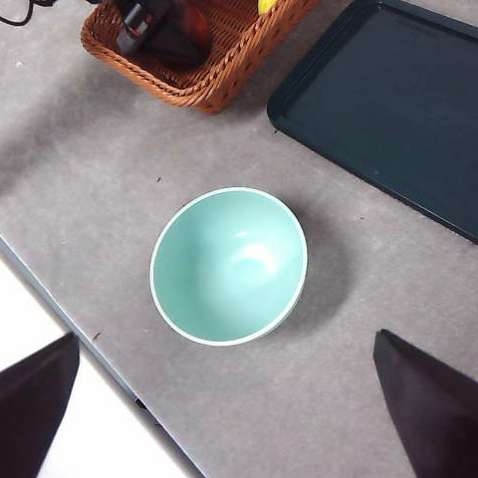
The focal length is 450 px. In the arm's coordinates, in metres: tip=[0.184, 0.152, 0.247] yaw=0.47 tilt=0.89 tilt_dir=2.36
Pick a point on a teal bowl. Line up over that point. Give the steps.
Teal bowl: at (229, 263)
Going straight down, the gripper lands at: (340, 416)
Offset right in the picture ≈ -0.078 m
Offset up in the picture ≈ 0.119 m
Picture right, in the arm's axes = (cos(yaw), sin(yaw)) = (cos(0.47), sin(0.47)) = (0.892, 0.453)
Picture up, in the arm's axes = (-sin(yaw), cos(yaw)) = (-0.453, 0.892)
Move = offset right · picture right + offset up · picture up = -0.078 · (0.892, 0.453) + 0.119 · (-0.453, 0.892) = (-0.123, 0.071) m
Target = tip + move = (0.184, 0.152) + (-0.123, 0.071) = (0.061, 0.223) m
Distance to move = √((-0.123)² + 0.071²) = 0.142 m
Lined up already (within 0.02 m)? 0.142 ≥ 0.02, so no
